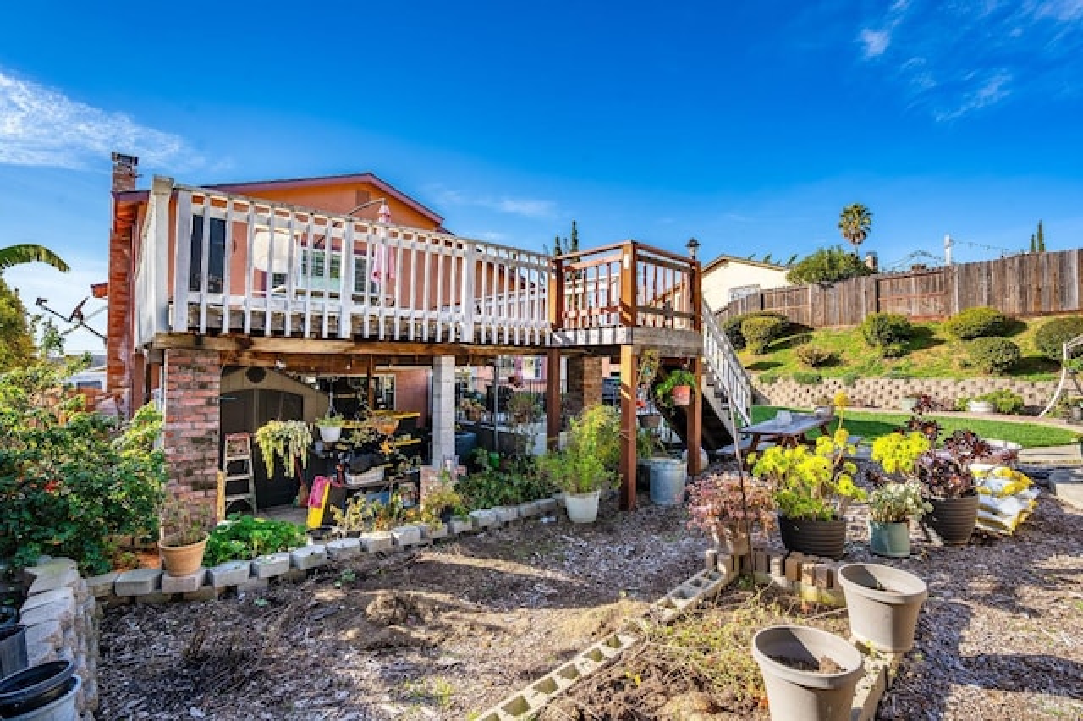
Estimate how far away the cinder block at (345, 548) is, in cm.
479.1
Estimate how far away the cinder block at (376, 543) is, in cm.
499.2
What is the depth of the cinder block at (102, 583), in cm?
380.3
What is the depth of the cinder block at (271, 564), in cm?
433.2
